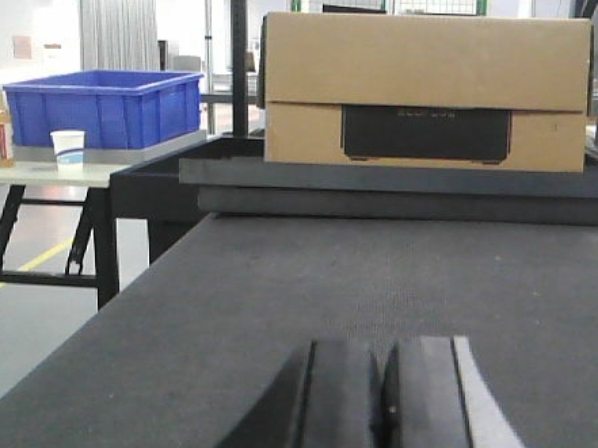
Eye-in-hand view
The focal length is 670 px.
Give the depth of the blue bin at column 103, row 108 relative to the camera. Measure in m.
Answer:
1.495 m
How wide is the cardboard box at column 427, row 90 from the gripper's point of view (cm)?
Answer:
20.9 cm
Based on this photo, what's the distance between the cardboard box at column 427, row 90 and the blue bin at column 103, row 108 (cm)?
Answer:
87.3 cm
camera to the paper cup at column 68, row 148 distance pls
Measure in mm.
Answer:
1427 mm
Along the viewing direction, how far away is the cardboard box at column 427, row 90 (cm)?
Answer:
93.7 cm
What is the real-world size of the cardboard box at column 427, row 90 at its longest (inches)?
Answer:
18.0 in
